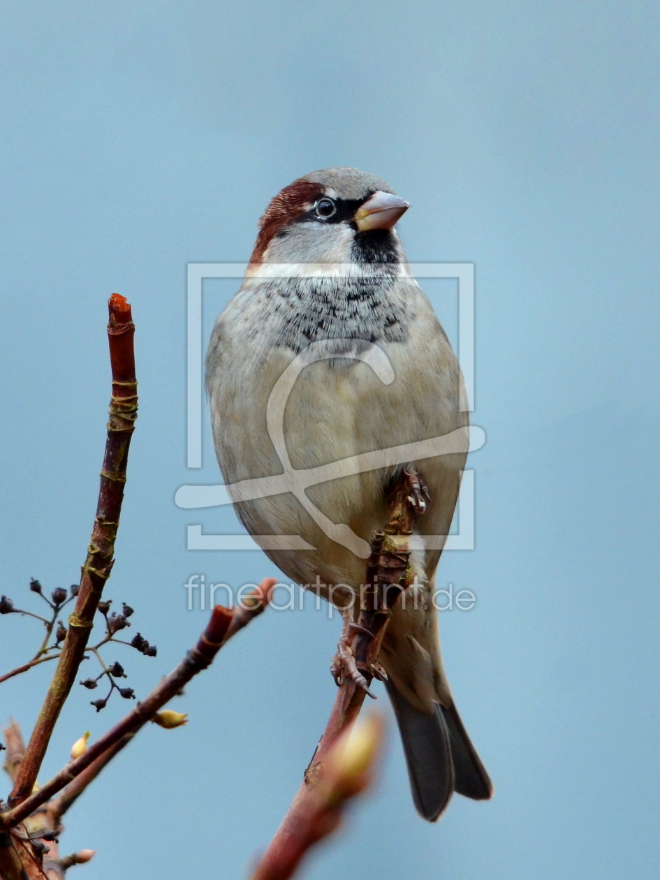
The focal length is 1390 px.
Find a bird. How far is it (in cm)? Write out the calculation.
Position in the image: (342, 409)
Opposite edges: (298, 180), (430, 818)
Span in pixels = √((430 − 298)² + (818 − 180)²) = 652 px
Real span ≈ 13.5 cm
Distance from the camera = focal length × real span ÷ span in pixels = 1390 × 13.5 ÷ 652 = 28.8 cm
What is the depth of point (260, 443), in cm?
28.1
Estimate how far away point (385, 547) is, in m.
0.238
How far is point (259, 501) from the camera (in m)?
0.290
